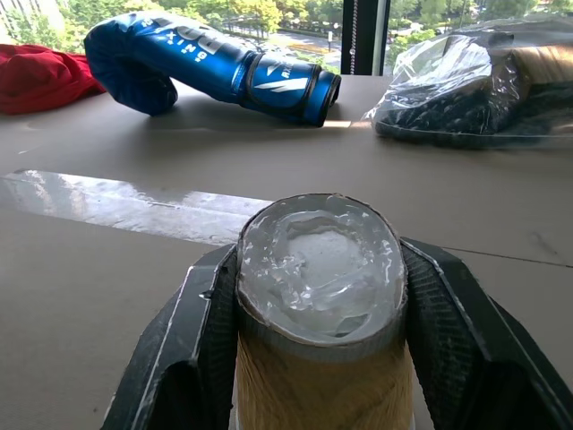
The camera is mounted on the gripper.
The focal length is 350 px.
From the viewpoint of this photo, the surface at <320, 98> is 0.354 meters away.
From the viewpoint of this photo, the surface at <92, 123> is 0.423 meters away.
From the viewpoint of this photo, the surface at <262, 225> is 0.103 meters away.
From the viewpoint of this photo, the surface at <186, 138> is 0.359 meters away.
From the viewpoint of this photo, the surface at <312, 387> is 0.079 meters away.
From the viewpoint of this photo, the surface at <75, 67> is 0.471 meters away.
